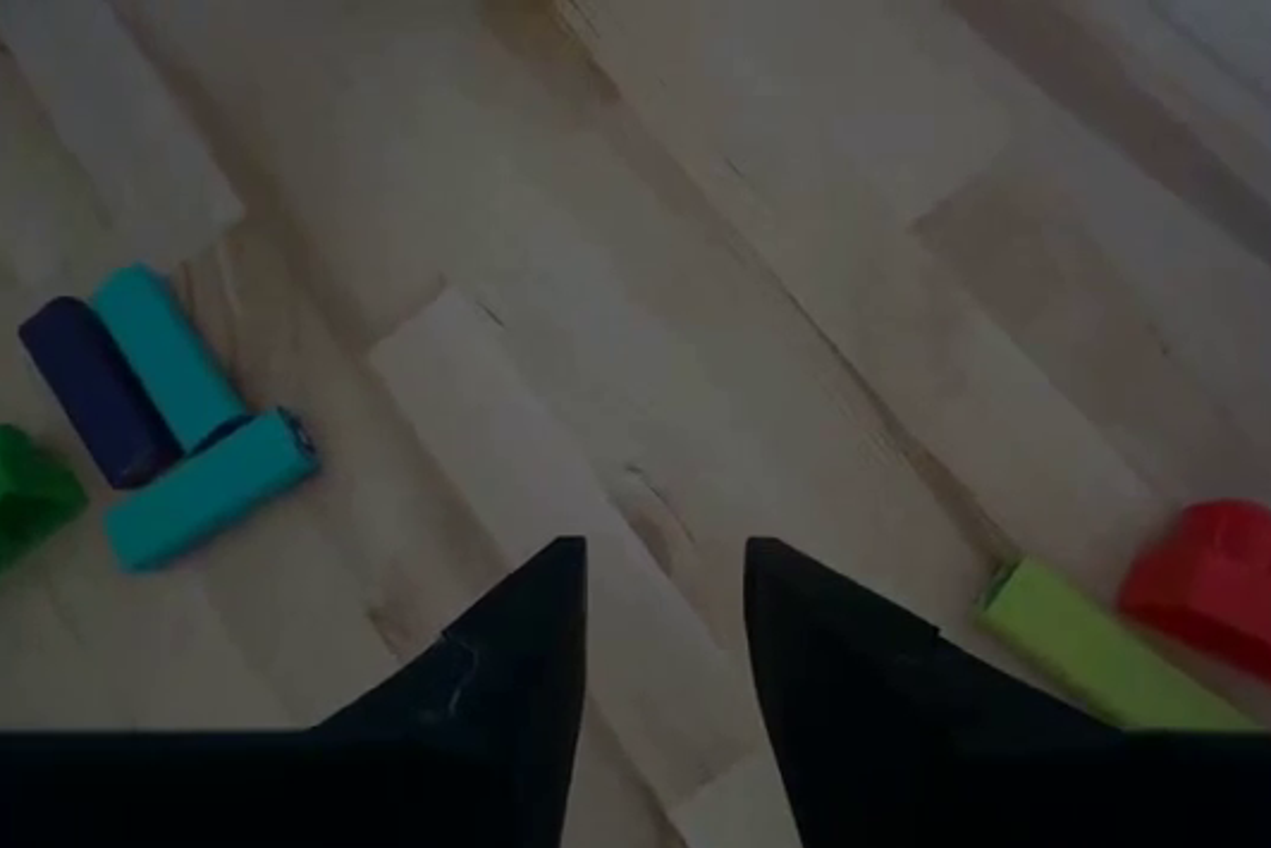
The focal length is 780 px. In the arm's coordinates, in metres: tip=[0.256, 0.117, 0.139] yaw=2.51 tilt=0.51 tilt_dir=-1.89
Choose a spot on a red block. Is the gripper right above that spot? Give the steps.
Red block: at (1255, 605)
Spot straight below the gripper: (704, 547)
Offset right in the picture ≈ 0.147 m
Offset up in the picture ≈ -0.014 m
Picture right, in the arm's axes = (cos(yaw), sin(yaw)) = (cos(2.51), sin(2.51)) = (-0.807, 0.590)
Picture up, in the arm's axes = (-sin(yaw), cos(yaw)) = (-0.590, -0.807)
Move = offset right · picture right + offset up · picture up = 0.147 · (-0.807, 0.590) + (-0.014) · (-0.590, -0.807) = (-0.110, 0.098) m
Target = tip + move = (0.256, 0.117) + (-0.110, 0.098) = (0.146, 0.215) m
Distance to move = √((-0.110)² + 0.098²) = 0.147 m
Lined up (within 0.02 m)? 0.147 ≥ 0.02, so no
